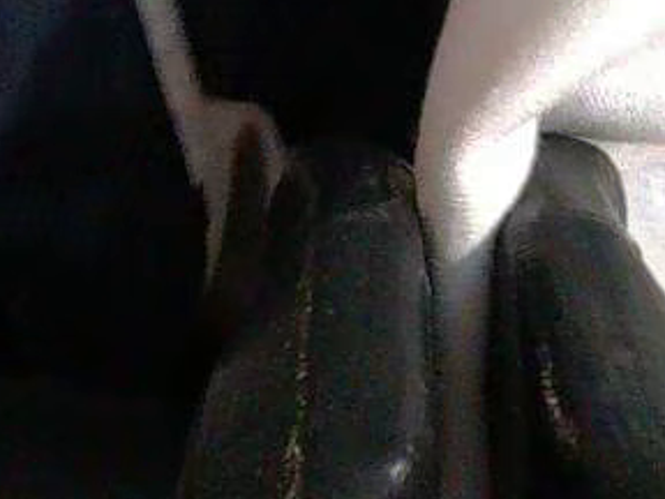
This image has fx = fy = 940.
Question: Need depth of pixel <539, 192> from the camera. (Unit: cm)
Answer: 7.3

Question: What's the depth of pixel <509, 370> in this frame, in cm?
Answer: 6.8

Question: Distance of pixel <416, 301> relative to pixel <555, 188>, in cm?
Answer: 1.5

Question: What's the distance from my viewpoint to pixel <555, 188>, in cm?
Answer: 7.2

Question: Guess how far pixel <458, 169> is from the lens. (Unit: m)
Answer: 0.072

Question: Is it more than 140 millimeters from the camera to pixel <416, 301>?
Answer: Nope

